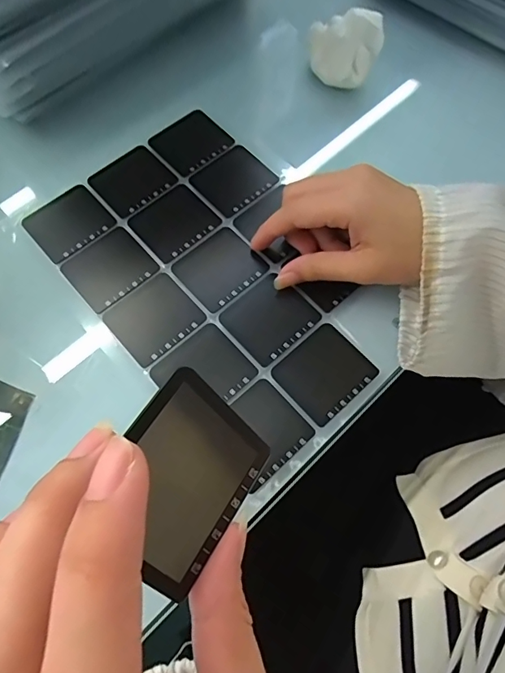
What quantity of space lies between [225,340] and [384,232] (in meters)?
0.122

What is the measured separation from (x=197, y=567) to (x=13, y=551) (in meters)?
0.064

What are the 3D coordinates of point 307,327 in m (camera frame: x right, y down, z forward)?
(0.037, -0.006, 0.304)

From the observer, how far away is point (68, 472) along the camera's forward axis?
4.17 inches

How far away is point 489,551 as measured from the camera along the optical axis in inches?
12.04

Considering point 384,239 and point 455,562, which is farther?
point 455,562

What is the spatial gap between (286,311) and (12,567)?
0.239 metres

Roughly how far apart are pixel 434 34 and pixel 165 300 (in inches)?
14.53

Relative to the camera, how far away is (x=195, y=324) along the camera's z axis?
306 millimetres

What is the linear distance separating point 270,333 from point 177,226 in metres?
0.110

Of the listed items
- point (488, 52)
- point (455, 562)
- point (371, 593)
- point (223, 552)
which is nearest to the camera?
point (223, 552)

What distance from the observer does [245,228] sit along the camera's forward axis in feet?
1.103

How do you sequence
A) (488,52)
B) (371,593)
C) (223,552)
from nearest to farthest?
(223,552) < (371,593) < (488,52)

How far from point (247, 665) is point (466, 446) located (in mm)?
316

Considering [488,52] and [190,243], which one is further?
[488,52]

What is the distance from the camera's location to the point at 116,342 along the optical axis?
29.9cm

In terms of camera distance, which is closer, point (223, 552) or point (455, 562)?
point (223, 552)

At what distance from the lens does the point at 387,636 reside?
0.327 m

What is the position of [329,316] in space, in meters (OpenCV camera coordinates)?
(0.054, -0.014, 0.309)

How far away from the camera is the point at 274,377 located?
0.291 m

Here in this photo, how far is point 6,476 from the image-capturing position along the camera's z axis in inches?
10.64

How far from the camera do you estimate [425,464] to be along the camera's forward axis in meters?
0.377

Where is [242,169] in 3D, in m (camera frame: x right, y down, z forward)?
(-0.008, -0.134, 0.355)
